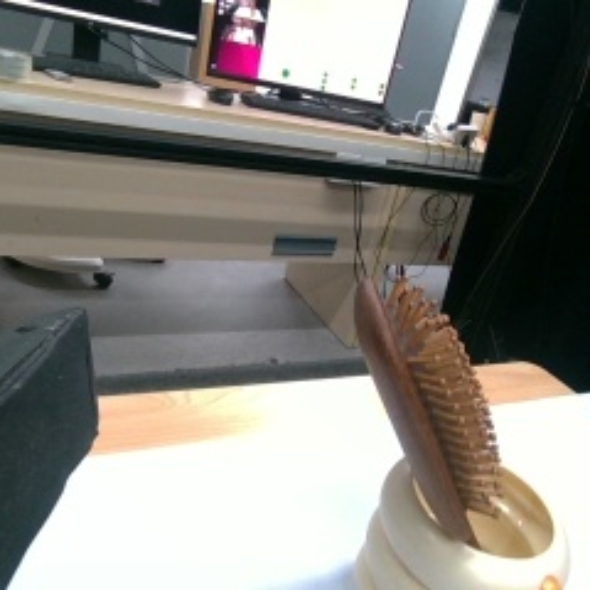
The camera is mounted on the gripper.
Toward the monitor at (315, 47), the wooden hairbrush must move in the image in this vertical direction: up.
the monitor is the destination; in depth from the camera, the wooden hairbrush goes farther
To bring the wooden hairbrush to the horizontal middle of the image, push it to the left.
